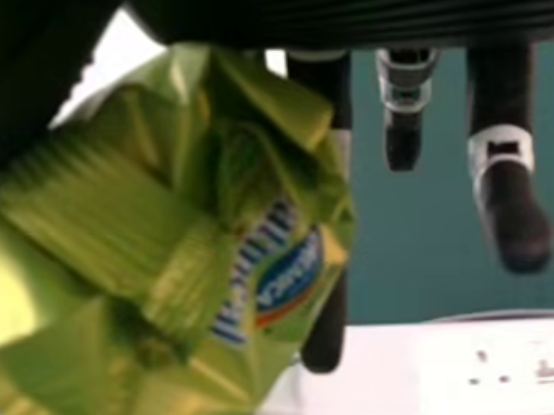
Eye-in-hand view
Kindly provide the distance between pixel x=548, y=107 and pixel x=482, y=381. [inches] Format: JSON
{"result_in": 10.9}

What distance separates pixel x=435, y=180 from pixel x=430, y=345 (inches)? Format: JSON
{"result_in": 6.2}

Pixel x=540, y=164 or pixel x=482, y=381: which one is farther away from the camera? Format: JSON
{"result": "pixel x=540, y=164"}

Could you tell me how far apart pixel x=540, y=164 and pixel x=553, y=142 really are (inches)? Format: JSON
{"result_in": 1.0}

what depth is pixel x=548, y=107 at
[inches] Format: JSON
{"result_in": 21.9}

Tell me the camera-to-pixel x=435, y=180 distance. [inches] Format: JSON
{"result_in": 21.9}

